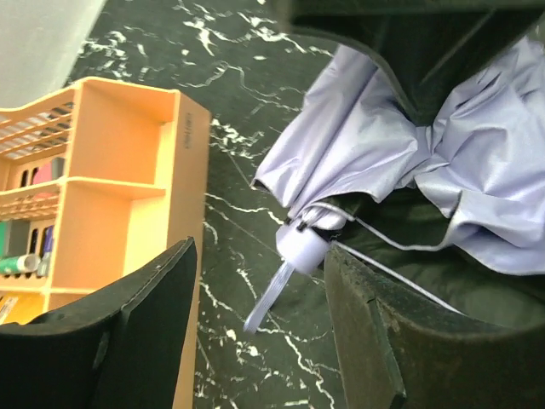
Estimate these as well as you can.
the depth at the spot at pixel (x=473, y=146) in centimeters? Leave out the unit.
17.8
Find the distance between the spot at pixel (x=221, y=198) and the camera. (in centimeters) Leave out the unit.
30.5
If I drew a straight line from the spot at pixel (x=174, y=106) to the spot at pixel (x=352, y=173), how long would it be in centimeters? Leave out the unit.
19.7
